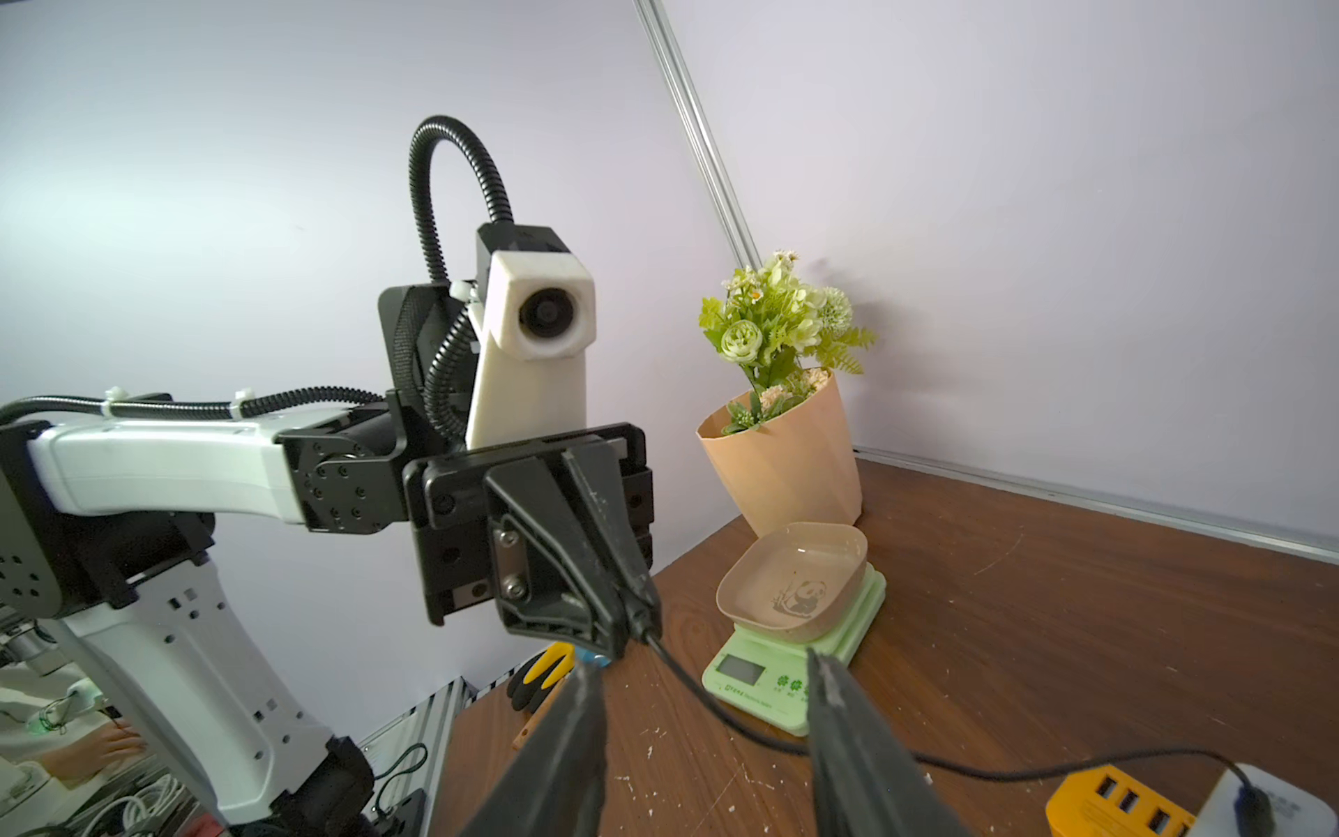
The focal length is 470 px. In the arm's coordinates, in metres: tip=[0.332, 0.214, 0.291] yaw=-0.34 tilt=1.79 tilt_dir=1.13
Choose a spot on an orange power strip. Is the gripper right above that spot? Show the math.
Orange power strip: at (1099, 803)
Spot straight below the gripper: below the image
Offset right in the image ≈ 0.122 m
Offset up in the image ≈ 0.114 m
Image right, in the arm's axes = (cos(yaw), sin(yaw)) = (cos(-0.34), sin(-0.34)) = (0.943, -0.333)
Image up, in the arm's axes = (-sin(yaw), cos(yaw)) = (0.333, 0.943)
Move = offset right × image right + offset up × image up = 0.122 × (0.943, -0.333) + 0.114 × (0.333, 0.943) = (0.153, 0.067) m
Goal = tip + move = (0.332, 0.214) + (0.153, 0.067) = (0.485, 0.281) m
Length of the move = √(0.153² + 0.067²) = 0.167 m
Lined up (within 0.02 m)? 0.167 ≥ 0.02, so no
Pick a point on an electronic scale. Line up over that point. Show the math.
Electronic scale: at (755, 675)
Spot straight below the gripper: below the image
Offset right in the image ≈ -0.049 m
Offset up in the image ≈ 0.297 m
Image right, in the arm's axes = (cos(yaw), sin(yaw)) = (cos(-0.34), sin(-0.34)) = (0.943, -0.333)
Image up, in the arm's axes = (-sin(yaw), cos(yaw)) = (0.333, 0.943)
Move = offset right × image right + offset up × image up = -0.049 × (0.943, -0.333) + 0.297 × (0.333, 0.943) = (0.053, 0.296) m
Goal = tip + move = (0.332, 0.214) + (0.053, 0.296) = (0.385, 0.510) m
Length of the move = √(0.053² + 0.296²) = 0.301 m
Lined up already (within 0.02 m)? 0.301 ≥ 0.02, so no
